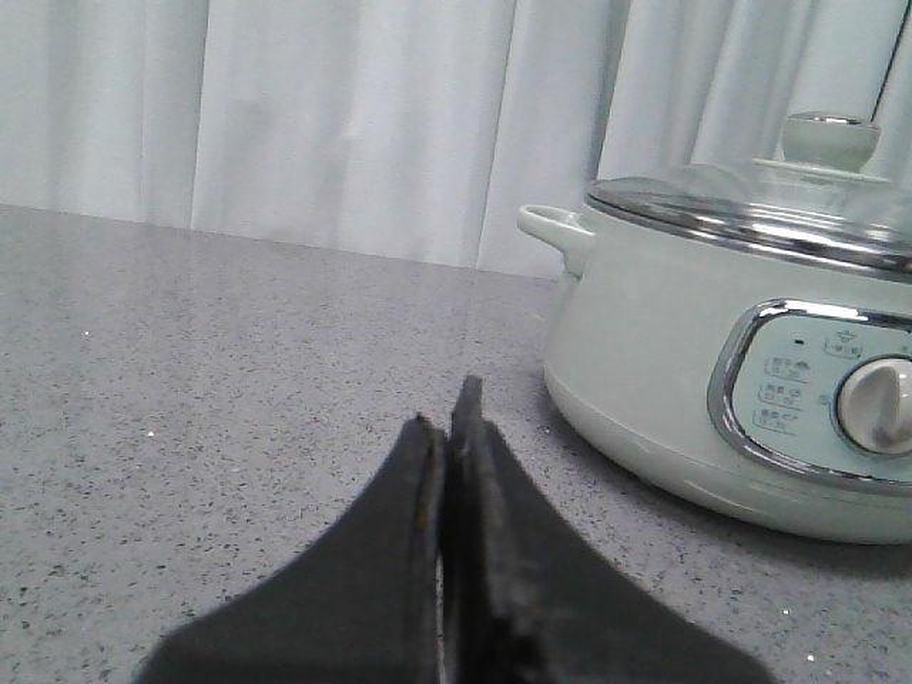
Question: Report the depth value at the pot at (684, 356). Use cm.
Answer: about 31.2 cm

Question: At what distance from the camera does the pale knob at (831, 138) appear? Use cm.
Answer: about 36.1 cm

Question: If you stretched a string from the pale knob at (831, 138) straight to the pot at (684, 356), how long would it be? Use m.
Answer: about 0.149 m

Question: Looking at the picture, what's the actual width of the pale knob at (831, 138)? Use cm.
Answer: about 2.5 cm

